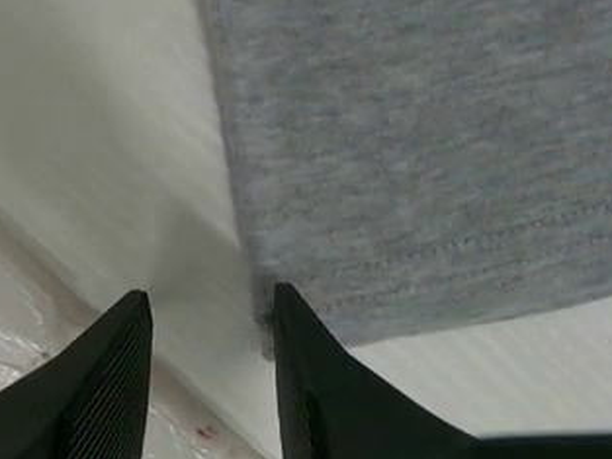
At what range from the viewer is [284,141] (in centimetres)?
14.4

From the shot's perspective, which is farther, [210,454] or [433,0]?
[210,454]

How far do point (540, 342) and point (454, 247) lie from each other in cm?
2.9

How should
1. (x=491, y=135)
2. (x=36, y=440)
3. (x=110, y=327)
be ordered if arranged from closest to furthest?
(x=36, y=440)
(x=110, y=327)
(x=491, y=135)

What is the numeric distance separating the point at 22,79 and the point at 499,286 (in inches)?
3.94

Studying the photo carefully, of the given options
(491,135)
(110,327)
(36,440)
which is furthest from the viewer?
(491,135)

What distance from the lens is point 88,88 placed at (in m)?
0.137

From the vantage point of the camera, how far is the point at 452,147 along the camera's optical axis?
147mm

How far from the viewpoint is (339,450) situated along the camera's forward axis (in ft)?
0.251

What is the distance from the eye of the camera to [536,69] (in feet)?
0.470

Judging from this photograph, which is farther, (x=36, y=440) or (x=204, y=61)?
(x=204, y=61)

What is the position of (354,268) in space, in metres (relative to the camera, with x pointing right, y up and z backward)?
(0.009, -0.008, -0.154)

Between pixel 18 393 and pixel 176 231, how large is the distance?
5.9 cm

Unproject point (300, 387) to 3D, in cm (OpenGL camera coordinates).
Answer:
(-0.1, -2.0, -9.9)

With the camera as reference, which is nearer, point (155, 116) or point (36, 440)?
point (36, 440)

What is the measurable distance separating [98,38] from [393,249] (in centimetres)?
6.9

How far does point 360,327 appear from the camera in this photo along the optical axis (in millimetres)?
158

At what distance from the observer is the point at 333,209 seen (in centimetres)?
14.9

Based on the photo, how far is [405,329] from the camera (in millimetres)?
159

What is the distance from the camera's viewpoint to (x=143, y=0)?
0.436 ft

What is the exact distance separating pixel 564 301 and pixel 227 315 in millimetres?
67

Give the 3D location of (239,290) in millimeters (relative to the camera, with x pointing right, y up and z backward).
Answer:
(-13, -12, -153)

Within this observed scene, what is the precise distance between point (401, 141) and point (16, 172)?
0.239 feet
